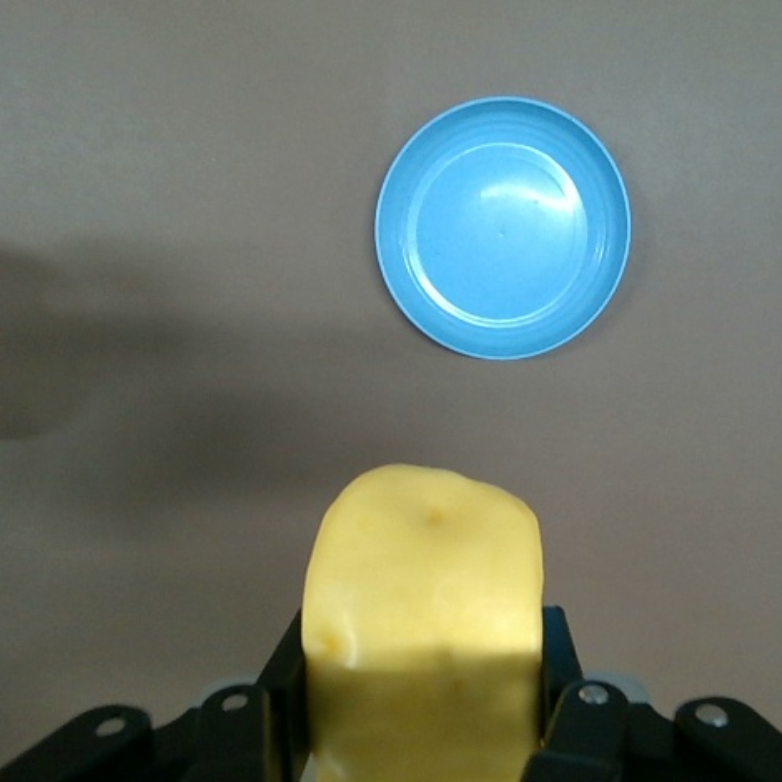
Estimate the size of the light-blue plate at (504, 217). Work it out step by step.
Real size ≈ 19.7 cm
Opposite edges: (502, 97), (502, 358)
Size in the image = 358 − 97 = 261 px
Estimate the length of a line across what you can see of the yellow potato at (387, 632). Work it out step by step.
Real size ≈ 4.8 cm
Opposite edges: (303, 632), (541, 632)
Size in the image = 541 − 303 = 238 px
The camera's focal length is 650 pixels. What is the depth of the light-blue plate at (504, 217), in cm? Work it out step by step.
Distance from the camera = focal length × real size / size in the image = 650 × 19.7 / 261 = 49.1 cm
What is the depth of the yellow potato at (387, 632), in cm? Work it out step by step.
Distance from the camera = focal length × real size / size in the image = 650 × 4.8 / 238 = 13.1 cm
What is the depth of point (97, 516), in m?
0.58
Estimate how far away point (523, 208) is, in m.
0.51
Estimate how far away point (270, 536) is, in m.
0.58
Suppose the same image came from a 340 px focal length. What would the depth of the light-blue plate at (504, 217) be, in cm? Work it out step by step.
Distance from the camera = focal length × real size / size in the image = 340 × 19.7 / 261 = 25.7 cm
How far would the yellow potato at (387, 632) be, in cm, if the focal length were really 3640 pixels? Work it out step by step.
Distance from the camera = focal length × real size / size in the image = 3640 × 4.8 / 238 = 73.4 cm
